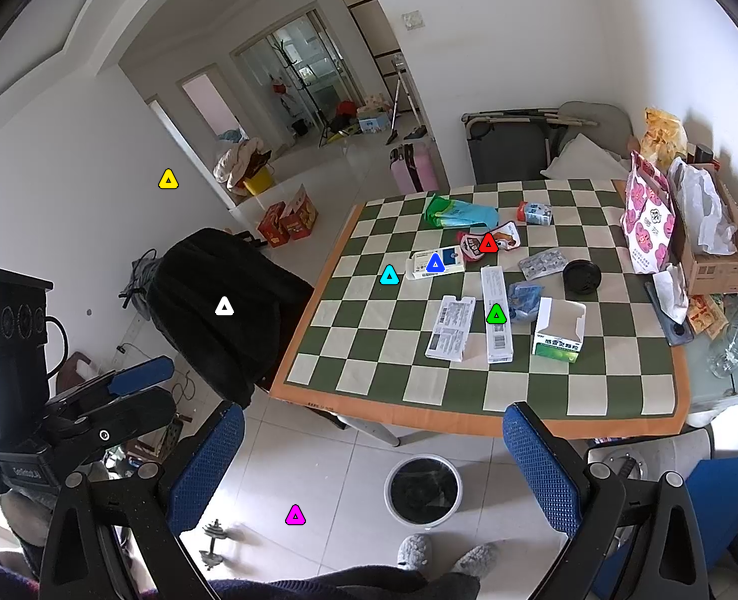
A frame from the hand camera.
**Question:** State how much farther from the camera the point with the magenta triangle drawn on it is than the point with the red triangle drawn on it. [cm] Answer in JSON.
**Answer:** {"estimate_cm": 43.4}

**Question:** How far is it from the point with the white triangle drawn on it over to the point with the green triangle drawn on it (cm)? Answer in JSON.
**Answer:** {"estimate_cm": 95.6}

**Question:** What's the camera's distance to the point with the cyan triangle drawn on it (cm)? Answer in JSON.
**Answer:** {"estimate_cm": 76.4}

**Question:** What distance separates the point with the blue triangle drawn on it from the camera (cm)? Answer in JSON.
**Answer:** {"estimate_cm": 71.4}

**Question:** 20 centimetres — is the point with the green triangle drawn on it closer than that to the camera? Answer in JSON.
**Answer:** {"estimate": false}

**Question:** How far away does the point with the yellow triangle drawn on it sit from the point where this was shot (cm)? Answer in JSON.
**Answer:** {"estimate_cm": 234.5}

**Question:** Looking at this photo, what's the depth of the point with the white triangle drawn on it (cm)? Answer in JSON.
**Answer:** {"estimate_cm": 108.5}

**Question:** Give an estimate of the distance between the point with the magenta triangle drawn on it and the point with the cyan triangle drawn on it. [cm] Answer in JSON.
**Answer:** {"estimate_cm": 116.1}

